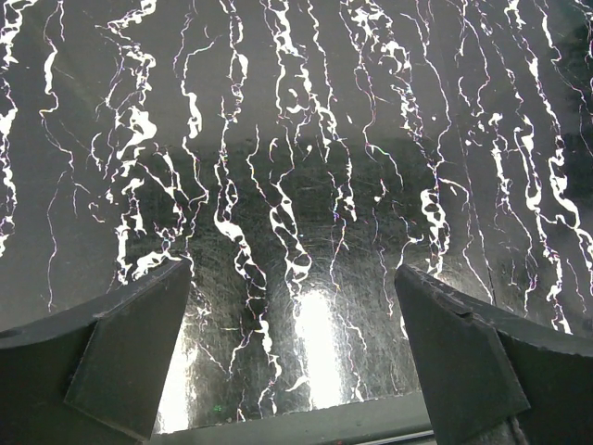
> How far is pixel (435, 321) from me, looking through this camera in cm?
11.1
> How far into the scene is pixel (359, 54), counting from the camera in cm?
42.4
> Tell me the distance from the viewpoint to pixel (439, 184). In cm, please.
40.0
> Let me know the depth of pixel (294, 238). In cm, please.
36.2
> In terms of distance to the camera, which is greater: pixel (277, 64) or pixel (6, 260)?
pixel (277, 64)
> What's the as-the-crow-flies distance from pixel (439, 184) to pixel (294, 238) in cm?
17.5
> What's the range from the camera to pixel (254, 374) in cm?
32.9
